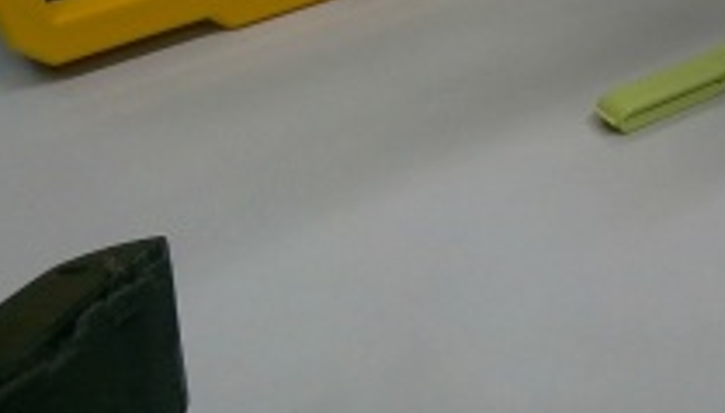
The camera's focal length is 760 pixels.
| point x=619, y=300 depth value | 19.8 cm. |
| range to point x=390, y=119 | 26.8 cm. |
| est. distance point x=619, y=300 to point x=480, y=133 | 8.4 cm. |
| point x=598, y=168 distance from lens | 23.9 cm. |
| point x=480, y=133 vs point x=317, y=348 depth delta | 6.1 cm. |
| point x=254, y=407 depth value | 18.6 cm. |
